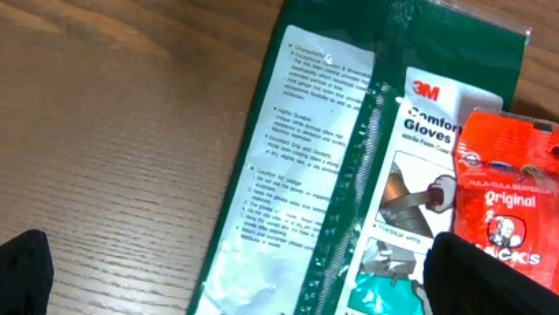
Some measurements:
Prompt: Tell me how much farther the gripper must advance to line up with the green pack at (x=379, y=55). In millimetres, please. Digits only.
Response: 160

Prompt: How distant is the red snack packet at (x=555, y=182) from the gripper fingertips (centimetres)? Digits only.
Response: 21.4

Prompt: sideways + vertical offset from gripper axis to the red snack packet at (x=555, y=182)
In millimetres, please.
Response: right 168 and down 67

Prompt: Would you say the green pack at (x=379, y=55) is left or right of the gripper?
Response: right

